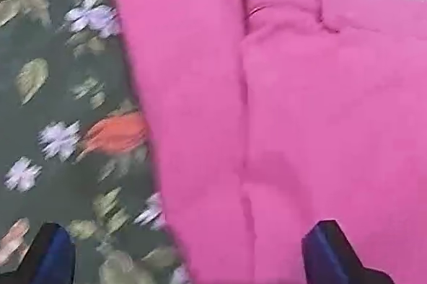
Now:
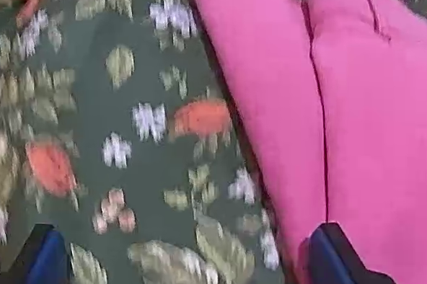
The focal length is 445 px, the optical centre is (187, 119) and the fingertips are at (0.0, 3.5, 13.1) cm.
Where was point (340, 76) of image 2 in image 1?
[270, 71]
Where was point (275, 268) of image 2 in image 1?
out of view
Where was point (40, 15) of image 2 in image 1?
out of view
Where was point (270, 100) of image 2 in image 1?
[190, 106]
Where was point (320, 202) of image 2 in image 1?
[241, 224]
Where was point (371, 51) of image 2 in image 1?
[309, 38]
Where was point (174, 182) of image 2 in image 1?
[82, 208]
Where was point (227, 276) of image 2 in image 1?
out of view
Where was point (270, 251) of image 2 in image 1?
out of view
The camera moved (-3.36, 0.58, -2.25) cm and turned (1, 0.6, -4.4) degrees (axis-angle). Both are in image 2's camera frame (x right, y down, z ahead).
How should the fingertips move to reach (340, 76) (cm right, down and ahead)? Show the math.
Match in image 1: (270, 71)
Lens distortion: too large to triangulate
Depth ≈ 17.2 cm
Right of the camera ≈ 6.2 cm
Down from the camera ≈ -1.7 cm
Offset = (right, down, depth) - fingertips = (6.2, -1.7, 17.2) - (0.0, 3.5, 13.1) = (6.2, -5.2, 4.1) cm
Between the fingers? no
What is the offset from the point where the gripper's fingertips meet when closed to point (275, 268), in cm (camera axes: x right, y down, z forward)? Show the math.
Match in image 1: out of view, so can't triangulate
Depth ≈ 13.8 cm
Right of the camera ≈ 2.9 cm
Down from the camera ≈ 4.9 cm
Offset = (right, down, depth) - fingertips = (2.9, 4.9, 13.8) - (0.0, 3.5, 13.1) = (2.9, 1.4, 0.7) cm
Between the fingers? maybe
